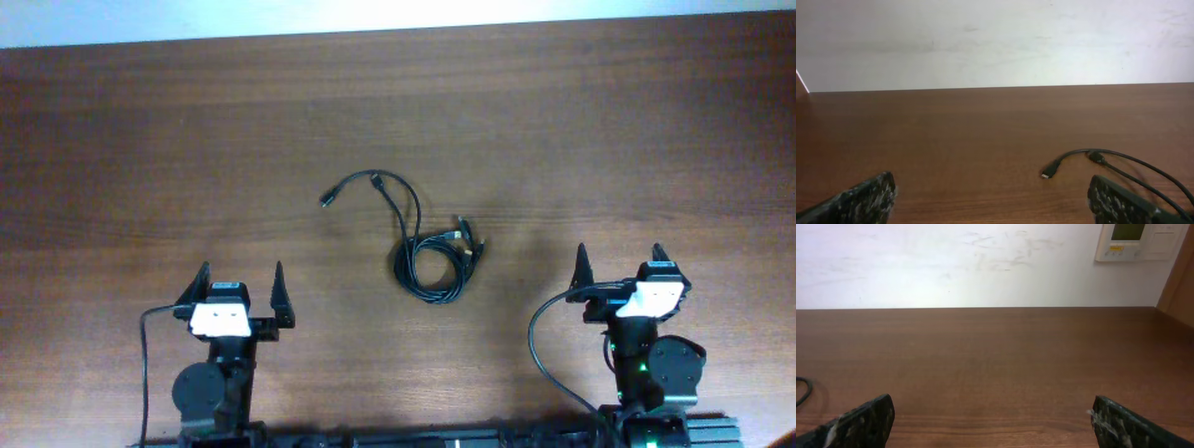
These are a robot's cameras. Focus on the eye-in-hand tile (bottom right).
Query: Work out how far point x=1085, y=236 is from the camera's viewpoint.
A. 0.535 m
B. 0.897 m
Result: A.
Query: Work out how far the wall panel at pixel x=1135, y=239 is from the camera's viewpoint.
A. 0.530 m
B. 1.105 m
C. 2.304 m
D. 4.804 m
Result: A.
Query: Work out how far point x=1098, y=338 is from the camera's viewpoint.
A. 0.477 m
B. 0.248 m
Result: A.
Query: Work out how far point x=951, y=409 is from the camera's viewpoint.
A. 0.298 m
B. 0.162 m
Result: A.
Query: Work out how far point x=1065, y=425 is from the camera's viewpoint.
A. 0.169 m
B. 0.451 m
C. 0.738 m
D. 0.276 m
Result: D.
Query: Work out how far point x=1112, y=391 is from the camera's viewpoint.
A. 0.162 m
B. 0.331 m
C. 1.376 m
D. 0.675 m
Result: B.
